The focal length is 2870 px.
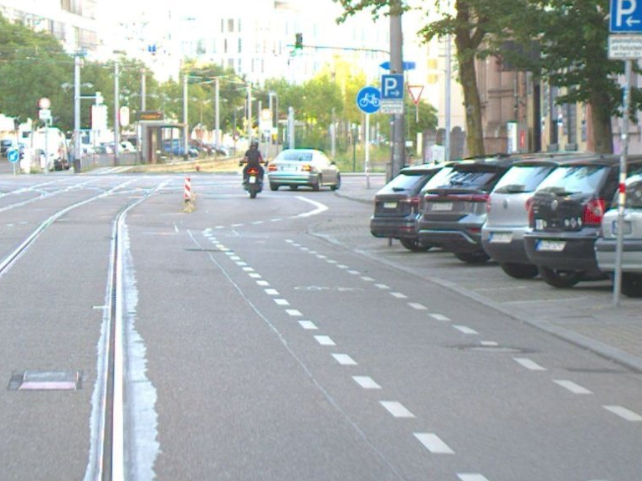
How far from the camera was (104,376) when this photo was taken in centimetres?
1887

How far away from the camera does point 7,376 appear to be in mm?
18805

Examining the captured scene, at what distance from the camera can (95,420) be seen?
1582 cm

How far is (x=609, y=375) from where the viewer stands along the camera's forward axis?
67.6 feet

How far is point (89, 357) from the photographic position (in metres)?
20.4

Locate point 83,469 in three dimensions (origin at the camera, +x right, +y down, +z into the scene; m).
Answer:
(-1.11, 1.06, 13.37)

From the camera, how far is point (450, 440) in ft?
50.7

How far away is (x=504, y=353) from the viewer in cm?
2212

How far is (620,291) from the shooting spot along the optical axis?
30.9 m

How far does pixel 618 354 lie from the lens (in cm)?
2261
